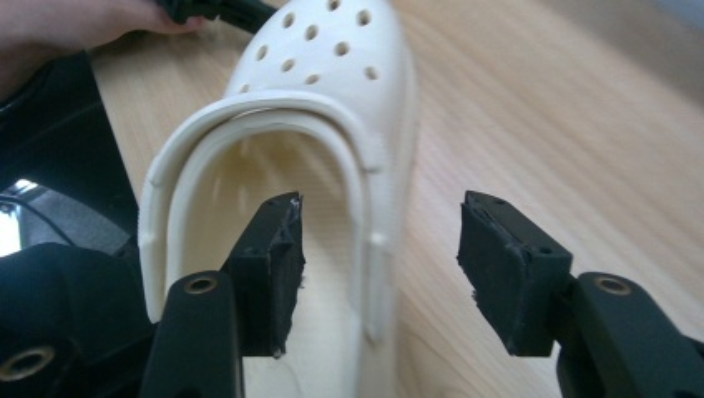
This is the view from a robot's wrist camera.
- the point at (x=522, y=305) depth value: 7.4 centimeters.
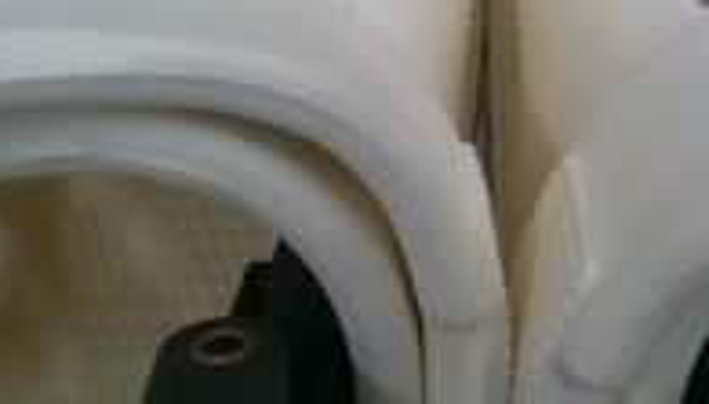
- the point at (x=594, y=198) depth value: 6.5 centimeters.
